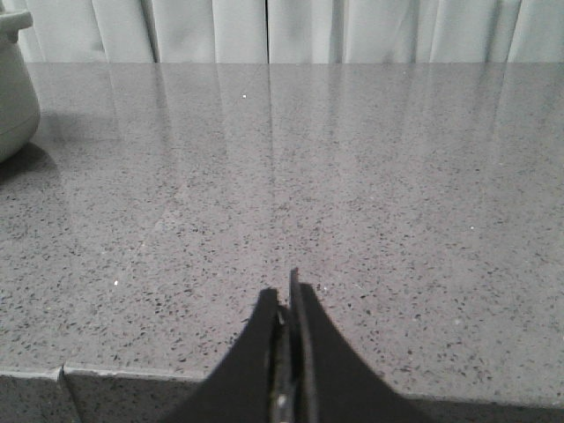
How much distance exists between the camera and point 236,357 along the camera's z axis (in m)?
0.080

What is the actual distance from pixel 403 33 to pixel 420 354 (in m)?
0.614

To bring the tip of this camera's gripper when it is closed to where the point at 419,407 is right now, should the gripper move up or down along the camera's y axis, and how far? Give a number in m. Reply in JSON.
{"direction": "down", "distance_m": 0.052}

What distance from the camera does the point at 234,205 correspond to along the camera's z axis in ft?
1.033

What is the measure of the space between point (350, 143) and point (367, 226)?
145 mm

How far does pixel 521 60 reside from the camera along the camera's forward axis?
0.695 meters

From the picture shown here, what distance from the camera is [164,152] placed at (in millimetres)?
404

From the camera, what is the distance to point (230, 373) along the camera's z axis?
75mm

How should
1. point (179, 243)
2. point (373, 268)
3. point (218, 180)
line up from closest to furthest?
point (373, 268), point (179, 243), point (218, 180)

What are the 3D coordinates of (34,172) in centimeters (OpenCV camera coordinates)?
(-20.7, -2.5, 37.1)

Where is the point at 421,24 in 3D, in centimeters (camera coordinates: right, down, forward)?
(22.3, -27.8, 68.7)

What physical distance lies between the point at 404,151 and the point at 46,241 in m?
0.296

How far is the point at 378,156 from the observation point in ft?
1.266

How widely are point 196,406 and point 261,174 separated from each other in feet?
0.977

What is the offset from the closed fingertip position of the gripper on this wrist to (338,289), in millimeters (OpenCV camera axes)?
(29, 16, 118)

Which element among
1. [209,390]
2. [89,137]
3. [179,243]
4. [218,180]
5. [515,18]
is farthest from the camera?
[515,18]

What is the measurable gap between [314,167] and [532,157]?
0.190 meters

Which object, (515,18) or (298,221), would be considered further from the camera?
(515,18)

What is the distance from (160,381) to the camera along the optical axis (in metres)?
0.189

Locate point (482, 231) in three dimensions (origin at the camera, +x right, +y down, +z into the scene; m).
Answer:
(0.130, 0.019, 0.280)

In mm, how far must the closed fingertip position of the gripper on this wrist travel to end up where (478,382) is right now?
114

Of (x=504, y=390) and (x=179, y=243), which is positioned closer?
(x=504, y=390)

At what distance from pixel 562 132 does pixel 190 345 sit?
41.1 cm

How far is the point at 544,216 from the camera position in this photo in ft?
0.968

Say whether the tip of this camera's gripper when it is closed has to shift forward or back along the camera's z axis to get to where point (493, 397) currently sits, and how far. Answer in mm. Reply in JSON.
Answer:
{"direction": "forward", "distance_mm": 60}

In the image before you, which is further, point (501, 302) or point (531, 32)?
point (531, 32)

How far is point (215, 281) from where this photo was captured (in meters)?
0.243
